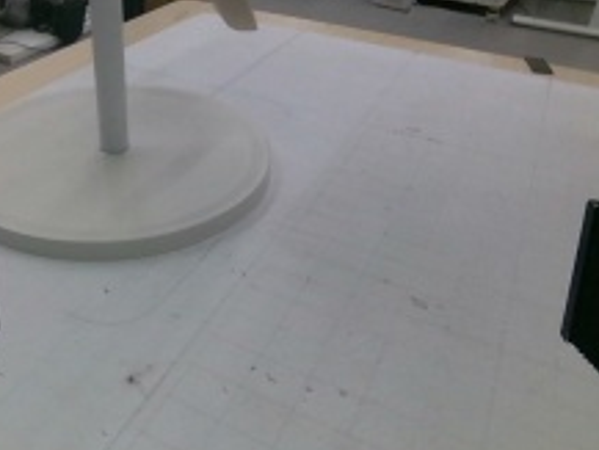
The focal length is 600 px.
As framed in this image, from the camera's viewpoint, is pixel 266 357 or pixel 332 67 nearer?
pixel 266 357

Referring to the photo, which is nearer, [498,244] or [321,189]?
[498,244]

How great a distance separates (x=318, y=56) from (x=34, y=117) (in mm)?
318

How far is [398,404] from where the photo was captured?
0.862 feet

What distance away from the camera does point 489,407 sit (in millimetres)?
269

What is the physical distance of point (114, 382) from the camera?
0.823 feet

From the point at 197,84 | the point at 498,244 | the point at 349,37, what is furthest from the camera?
the point at 349,37

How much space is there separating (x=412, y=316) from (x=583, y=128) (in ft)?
1.023

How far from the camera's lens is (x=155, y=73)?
0.548 m

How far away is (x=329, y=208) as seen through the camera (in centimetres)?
38.5

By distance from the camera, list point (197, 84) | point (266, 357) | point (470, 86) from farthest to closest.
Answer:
point (470, 86)
point (197, 84)
point (266, 357)

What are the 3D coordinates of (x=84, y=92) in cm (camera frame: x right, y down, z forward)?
(-17.4, -10.7, 46.0)

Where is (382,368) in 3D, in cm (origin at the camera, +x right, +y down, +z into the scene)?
(3.5, 6.3, 27.8)

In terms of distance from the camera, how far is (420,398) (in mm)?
267

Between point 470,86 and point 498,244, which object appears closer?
point 498,244

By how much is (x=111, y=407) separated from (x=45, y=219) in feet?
0.419

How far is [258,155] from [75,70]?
0.253 m

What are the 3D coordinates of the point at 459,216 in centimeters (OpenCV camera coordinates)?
(9.8, -0.6, 39.3)

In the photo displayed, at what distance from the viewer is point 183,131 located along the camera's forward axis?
42.2cm

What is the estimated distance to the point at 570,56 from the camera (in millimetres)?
2746

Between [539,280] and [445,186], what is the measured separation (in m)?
0.100

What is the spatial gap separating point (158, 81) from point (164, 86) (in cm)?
1.2

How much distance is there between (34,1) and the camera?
242.8 cm
